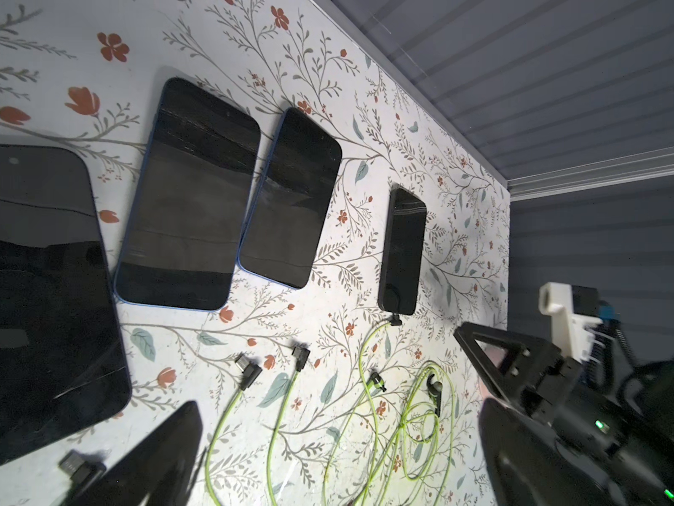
which way to nudge the arm for the phones, left or right
left
Robot self-check: advance 4 in in gripper direction; still short of the phones?
Yes.
